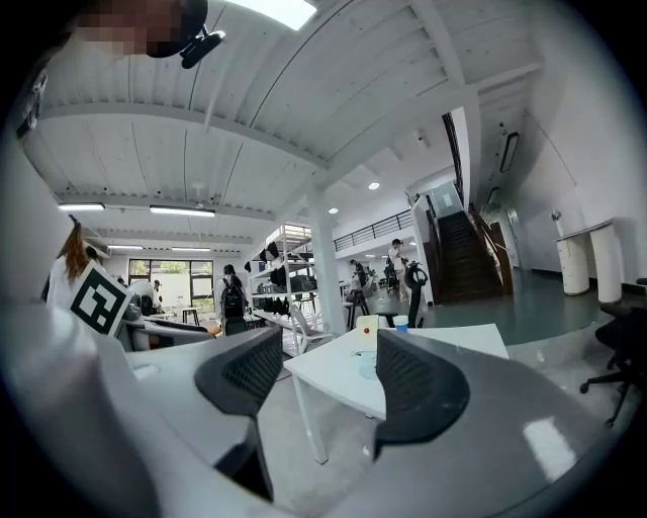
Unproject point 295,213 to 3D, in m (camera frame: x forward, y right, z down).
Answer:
(3.054, -0.653, -0.837)

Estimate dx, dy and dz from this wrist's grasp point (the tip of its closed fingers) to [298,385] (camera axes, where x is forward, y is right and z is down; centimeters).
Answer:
(43.2, -11.8, 52.7)

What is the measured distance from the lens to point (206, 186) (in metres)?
2.048

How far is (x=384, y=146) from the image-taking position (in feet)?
5.031

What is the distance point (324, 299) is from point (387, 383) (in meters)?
2.049

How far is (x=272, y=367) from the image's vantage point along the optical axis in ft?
0.252

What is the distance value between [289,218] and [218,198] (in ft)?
4.861

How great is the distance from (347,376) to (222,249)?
17.751 ft

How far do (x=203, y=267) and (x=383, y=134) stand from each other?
585.5 centimetres

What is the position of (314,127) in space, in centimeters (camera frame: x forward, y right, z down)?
(149.7, -14.6, -150.3)

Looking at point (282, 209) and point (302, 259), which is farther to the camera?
point (282, 209)

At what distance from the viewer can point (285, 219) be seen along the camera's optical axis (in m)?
3.211

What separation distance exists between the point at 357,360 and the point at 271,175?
2591mm

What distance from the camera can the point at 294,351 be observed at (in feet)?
6.354

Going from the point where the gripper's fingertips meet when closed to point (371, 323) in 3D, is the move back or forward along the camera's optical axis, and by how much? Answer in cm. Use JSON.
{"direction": "forward", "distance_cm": 64.7}

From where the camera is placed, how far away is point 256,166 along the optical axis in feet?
6.386

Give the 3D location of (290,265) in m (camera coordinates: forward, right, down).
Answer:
(2.114, -0.518, 0.161)

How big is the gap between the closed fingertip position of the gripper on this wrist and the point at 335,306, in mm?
2027

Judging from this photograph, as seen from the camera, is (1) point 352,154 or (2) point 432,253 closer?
(1) point 352,154

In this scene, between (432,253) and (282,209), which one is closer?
(432,253)

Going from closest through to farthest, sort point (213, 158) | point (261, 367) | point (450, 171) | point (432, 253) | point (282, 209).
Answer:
point (261, 367) → point (213, 158) → point (432, 253) → point (282, 209) → point (450, 171)

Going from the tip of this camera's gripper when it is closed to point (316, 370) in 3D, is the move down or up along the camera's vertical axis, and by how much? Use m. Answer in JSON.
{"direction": "down", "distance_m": 0.398}

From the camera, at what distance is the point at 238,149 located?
1568mm

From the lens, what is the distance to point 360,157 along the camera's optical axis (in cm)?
173.9

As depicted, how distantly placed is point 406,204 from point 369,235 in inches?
70.04

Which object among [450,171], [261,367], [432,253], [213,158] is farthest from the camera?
[450,171]

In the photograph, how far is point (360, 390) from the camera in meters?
0.352
